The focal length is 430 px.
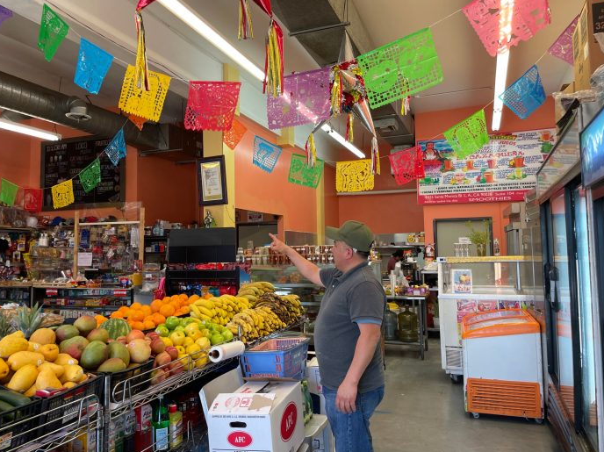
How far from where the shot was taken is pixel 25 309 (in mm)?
2301

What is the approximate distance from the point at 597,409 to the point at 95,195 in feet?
30.9

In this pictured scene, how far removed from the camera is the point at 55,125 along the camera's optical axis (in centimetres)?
968

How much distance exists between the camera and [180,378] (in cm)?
219

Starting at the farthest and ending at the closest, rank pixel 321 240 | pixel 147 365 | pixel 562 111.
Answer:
pixel 321 240 → pixel 562 111 → pixel 147 365

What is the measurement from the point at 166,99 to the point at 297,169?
324 centimetres

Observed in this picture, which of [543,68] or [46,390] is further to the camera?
[543,68]

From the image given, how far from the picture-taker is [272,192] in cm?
964

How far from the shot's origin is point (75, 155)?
941cm

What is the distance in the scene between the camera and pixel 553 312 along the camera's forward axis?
3.86 meters

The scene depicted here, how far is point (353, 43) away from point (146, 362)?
517 cm

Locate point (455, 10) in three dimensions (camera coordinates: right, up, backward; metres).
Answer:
(2.24, 3.16, -6.30)

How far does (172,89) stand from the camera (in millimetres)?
6947

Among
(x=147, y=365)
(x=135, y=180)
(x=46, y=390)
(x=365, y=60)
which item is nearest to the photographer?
(x=46, y=390)

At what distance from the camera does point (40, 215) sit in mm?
9013

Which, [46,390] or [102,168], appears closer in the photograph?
[46,390]

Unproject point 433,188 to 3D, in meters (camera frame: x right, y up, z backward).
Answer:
(3.07, 0.88, -10.06)

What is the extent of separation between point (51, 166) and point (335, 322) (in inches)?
369

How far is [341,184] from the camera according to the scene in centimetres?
844

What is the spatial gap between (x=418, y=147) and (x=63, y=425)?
27.0 feet

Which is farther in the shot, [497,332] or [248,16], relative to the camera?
[497,332]

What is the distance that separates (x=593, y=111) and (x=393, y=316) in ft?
19.3

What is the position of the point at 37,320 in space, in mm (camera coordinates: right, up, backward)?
(-1381, -495, -2233)
